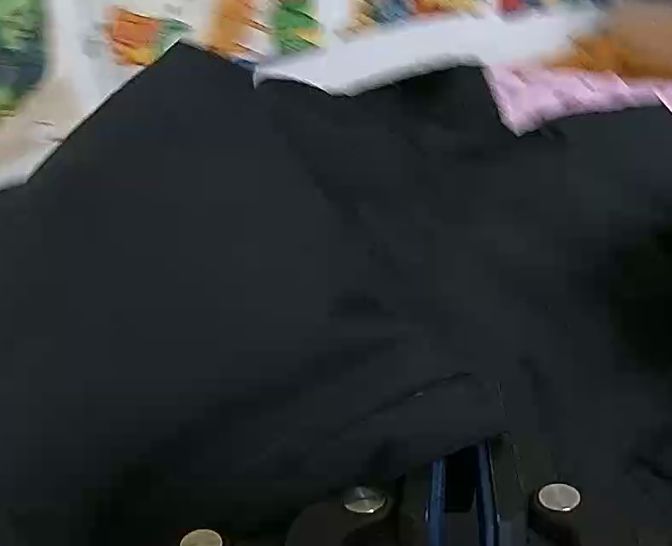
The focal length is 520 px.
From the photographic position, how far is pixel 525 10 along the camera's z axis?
0.71m

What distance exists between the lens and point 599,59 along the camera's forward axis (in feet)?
2.29

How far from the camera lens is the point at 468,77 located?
16.24 inches

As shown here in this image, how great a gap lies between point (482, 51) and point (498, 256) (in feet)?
1.69

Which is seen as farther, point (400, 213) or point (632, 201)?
point (400, 213)

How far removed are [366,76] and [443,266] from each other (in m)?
0.43

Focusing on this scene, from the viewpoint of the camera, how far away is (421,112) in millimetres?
426

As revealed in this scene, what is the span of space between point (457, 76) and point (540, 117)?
12.4 cm

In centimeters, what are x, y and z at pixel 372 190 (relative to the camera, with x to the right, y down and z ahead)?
(2.7, -6.2, 39.7)

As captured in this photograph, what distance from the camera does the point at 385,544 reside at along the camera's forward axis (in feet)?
0.24

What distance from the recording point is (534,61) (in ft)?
2.45

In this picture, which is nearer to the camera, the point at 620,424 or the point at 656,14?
the point at 620,424

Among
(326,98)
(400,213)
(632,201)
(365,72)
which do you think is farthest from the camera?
(365,72)

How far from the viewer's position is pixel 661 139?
360 mm

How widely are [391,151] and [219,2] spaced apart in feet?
1.11

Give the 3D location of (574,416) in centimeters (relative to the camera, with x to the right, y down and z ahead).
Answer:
(11.1, 7.0, 22.5)

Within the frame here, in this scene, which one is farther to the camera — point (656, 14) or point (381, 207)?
point (656, 14)

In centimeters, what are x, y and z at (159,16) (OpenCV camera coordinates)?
(-22.5, -29.6, 55.1)

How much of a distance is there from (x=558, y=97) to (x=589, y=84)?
60mm

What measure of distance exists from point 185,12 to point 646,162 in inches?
20.81

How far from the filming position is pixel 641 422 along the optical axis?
0.704 feet

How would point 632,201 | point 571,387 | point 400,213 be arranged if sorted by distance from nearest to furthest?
point 571,387, point 632,201, point 400,213

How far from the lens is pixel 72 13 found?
509 millimetres
